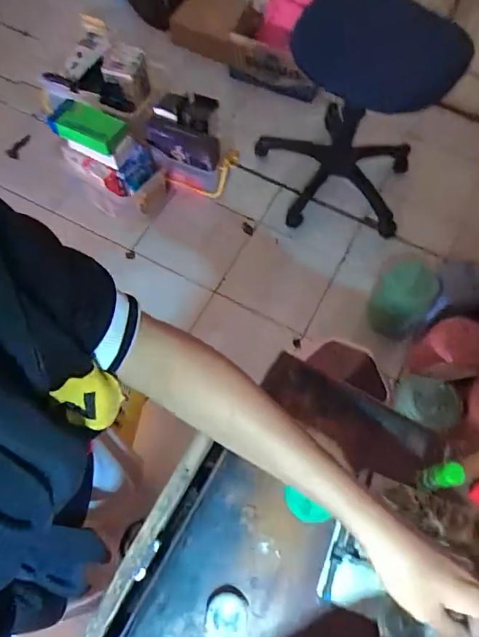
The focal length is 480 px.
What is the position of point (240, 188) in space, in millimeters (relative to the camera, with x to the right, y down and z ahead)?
(2, -405, 1513)

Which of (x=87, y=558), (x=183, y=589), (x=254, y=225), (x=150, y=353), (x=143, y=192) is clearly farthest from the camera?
(x=254, y=225)

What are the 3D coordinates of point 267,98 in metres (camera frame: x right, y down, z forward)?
(0.095, -0.753, 1.664)

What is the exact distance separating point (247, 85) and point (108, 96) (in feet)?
1.716

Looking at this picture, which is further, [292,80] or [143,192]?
[292,80]

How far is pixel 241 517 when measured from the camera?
0.476 m

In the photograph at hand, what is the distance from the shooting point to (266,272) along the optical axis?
148.4cm

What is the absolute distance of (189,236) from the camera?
4.749 ft

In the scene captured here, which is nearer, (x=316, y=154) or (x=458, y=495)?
(x=458, y=495)

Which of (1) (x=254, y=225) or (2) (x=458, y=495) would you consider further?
(1) (x=254, y=225)

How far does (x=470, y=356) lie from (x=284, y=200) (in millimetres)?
724

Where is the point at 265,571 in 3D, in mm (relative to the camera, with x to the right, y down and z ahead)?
(24, 242, 453)

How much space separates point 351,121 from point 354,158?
0.612ft

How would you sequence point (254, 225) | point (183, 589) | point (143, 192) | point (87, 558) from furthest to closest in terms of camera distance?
point (254, 225) > point (143, 192) > point (87, 558) > point (183, 589)

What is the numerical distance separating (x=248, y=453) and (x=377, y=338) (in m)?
1.113

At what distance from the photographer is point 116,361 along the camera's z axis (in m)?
0.327

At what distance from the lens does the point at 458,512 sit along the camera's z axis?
1.581 feet

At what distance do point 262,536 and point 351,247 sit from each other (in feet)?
3.870

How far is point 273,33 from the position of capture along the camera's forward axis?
5.512ft

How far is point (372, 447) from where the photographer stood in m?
0.505

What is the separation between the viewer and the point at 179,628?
0.434 metres

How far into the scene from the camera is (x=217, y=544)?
46.7cm

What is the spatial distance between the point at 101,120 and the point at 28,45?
58.0 cm
